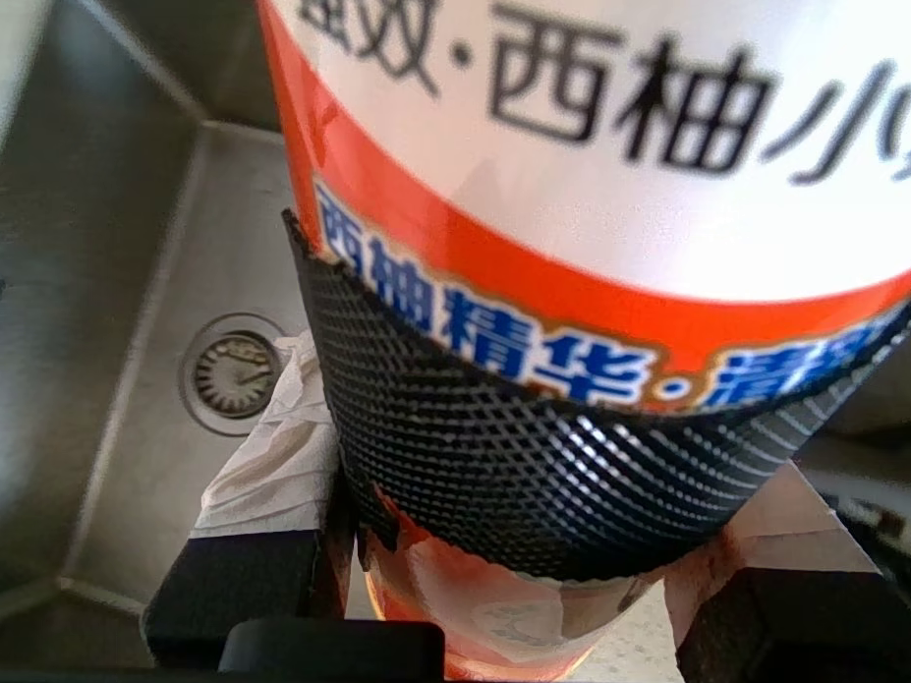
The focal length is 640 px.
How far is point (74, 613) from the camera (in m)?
0.570
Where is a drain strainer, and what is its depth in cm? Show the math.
Position in the image: (230, 367)
Opposite edges: (206, 427), (253, 315)
Size in pixels = √((253 − 206)² + (427 − 315)²) = 121 px
Physical size ≈ 11.5 cm
Distance from the camera = focal length × physical size / size in pixels = 640 × 11.5 / 121 = 60.8 cm
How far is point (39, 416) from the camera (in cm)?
53.3
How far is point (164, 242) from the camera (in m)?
0.620
